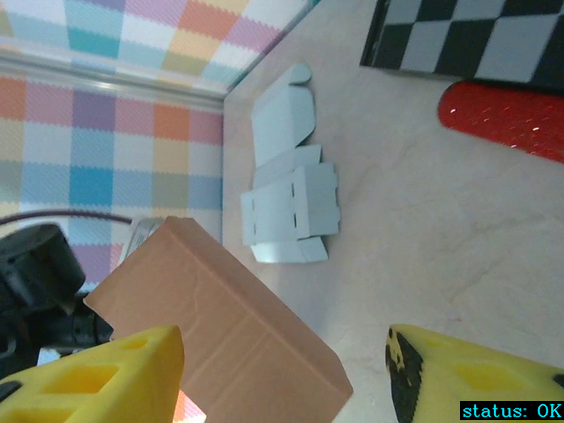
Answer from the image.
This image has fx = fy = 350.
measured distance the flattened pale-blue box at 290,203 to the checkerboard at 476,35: 31.6 cm
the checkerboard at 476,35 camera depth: 25.6 cm
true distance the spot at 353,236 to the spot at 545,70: 25.8 cm
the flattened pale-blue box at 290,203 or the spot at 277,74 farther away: the spot at 277,74
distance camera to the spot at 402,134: 36.7 cm
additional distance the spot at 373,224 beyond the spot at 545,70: 18.7 cm
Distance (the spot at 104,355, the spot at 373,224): 36.1 cm
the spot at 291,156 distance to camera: 53.3 cm
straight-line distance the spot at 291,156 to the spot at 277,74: 19.0 cm
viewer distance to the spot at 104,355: 7.4 cm
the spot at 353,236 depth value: 43.2 cm
